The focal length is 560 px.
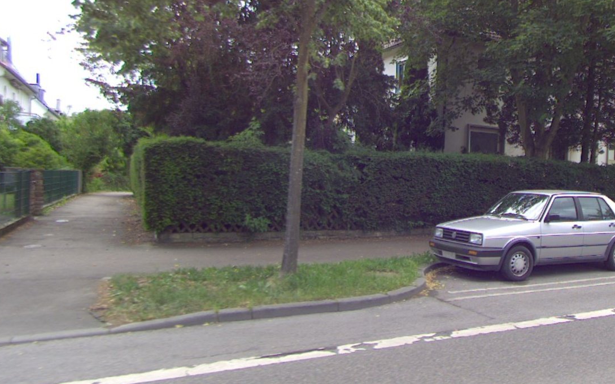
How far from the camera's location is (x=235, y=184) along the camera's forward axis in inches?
448

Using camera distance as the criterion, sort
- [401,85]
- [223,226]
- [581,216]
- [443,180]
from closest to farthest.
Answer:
[581,216], [223,226], [443,180], [401,85]

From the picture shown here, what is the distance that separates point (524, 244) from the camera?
28.1 feet

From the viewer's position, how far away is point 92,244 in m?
10.6

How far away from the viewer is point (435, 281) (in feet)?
26.6

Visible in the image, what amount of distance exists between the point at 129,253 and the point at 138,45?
3.45 metres

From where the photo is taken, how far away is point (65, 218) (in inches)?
602

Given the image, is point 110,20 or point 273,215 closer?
point 110,20

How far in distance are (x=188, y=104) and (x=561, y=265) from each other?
9488 mm

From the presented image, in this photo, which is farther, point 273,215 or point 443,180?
point 443,180

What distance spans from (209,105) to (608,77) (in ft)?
46.1

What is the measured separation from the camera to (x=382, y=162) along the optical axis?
40.5ft

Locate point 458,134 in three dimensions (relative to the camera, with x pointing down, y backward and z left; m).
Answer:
(-2.21, -21.52, -5.99)

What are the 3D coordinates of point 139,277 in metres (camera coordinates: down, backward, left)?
(1.07, -7.75, 2.14)

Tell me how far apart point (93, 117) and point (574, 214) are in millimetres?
28039

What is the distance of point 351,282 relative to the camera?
7.27 m

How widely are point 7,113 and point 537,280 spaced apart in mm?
30754

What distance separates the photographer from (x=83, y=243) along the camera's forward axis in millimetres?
10686

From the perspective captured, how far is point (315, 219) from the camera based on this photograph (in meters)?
12.8

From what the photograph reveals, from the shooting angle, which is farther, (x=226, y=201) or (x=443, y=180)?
(x=443, y=180)

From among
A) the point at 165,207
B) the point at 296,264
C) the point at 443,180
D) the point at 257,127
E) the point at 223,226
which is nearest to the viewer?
the point at 296,264

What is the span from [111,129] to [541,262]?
91.5 feet

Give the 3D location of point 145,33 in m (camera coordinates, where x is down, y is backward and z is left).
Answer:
(-1.96, -7.56, 2.02)
